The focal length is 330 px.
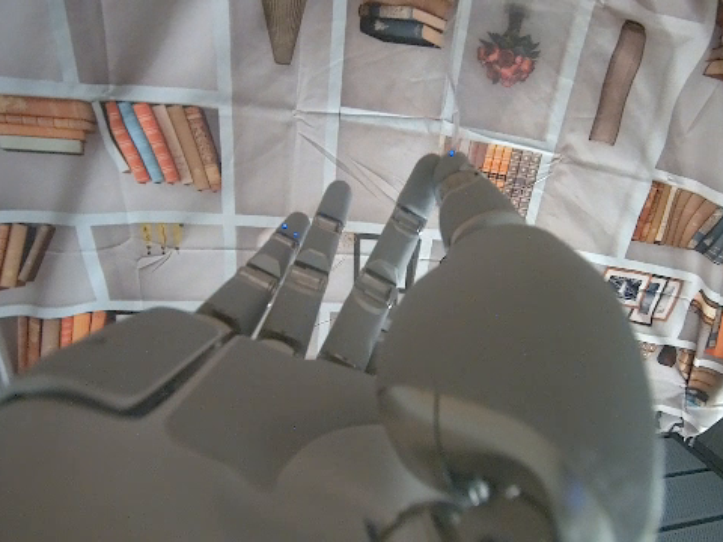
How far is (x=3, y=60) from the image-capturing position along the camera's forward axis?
1.454 feet

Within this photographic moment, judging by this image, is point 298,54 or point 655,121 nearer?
point 298,54

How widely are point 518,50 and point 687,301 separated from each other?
63.2 cm

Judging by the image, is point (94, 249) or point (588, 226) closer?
point (94, 249)

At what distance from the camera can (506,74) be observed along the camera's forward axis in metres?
0.509

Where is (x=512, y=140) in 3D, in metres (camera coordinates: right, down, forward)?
(0.248, -0.195, 0.542)

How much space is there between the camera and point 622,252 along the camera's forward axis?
63.6 cm

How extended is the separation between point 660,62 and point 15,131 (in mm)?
955

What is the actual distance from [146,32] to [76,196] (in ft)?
0.765

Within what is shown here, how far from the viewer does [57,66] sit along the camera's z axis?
1.487 feet

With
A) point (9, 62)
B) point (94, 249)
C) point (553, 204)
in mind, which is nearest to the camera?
point (9, 62)

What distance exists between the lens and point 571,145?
0.556m

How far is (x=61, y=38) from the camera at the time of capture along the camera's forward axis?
444mm

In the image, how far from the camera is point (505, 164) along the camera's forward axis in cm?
55.3

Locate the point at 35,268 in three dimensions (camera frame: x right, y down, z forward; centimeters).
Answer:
(-49.5, -0.2, 53.3)

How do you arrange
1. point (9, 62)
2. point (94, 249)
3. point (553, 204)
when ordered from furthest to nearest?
point (553, 204)
point (94, 249)
point (9, 62)

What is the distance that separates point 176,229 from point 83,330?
0.770ft

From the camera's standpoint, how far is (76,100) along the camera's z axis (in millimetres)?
466

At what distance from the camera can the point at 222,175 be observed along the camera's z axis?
517mm

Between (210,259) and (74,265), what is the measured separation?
7.75 inches

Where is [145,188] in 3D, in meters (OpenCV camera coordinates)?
(-0.317, -0.111, 0.512)

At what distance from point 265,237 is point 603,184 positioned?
595mm

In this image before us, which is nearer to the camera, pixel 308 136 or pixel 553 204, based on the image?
pixel 308 136
